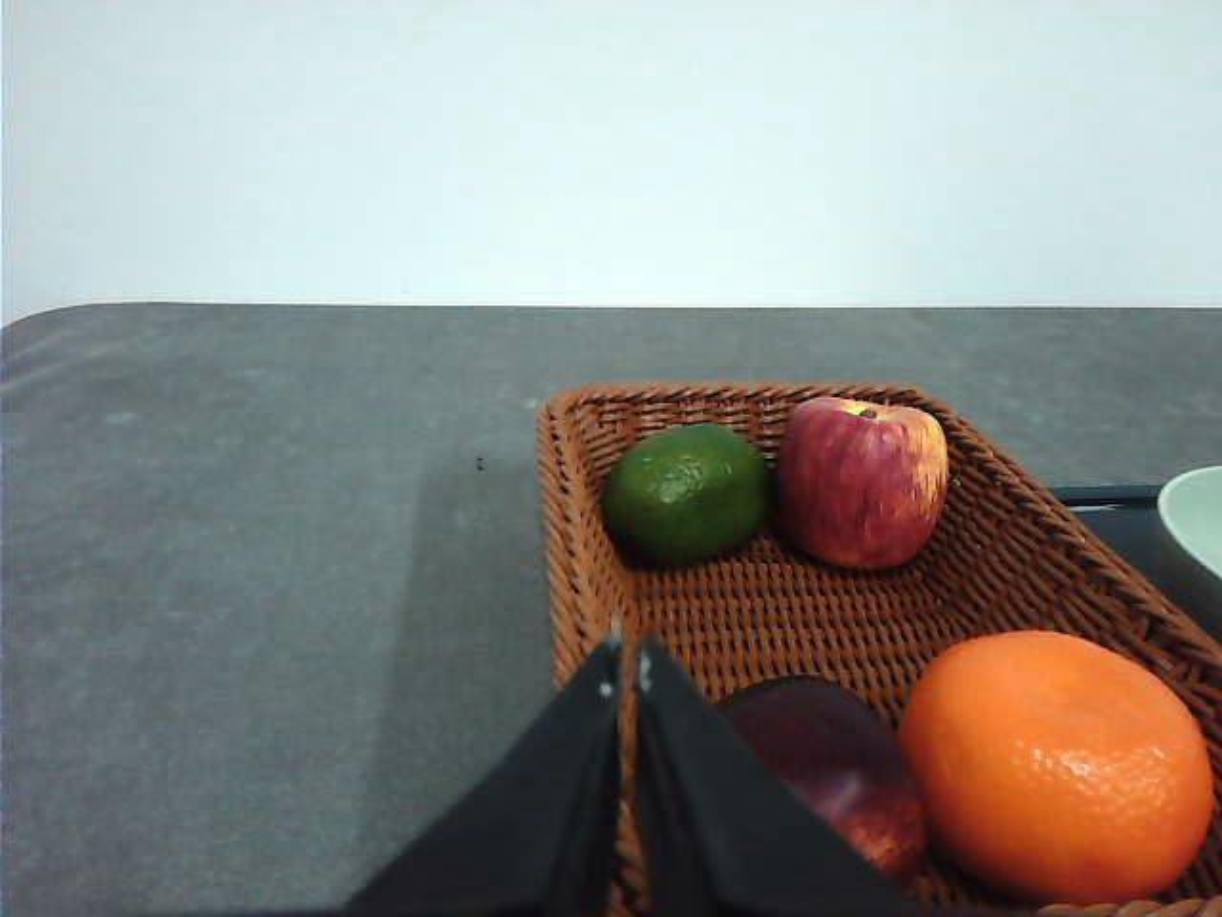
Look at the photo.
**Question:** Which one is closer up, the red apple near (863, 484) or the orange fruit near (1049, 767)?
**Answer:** The orange fruit

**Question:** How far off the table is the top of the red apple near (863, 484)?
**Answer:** 8.0 cm

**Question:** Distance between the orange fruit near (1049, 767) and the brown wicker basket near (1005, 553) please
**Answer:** 14.1 cm

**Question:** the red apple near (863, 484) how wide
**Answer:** 6.7 cm

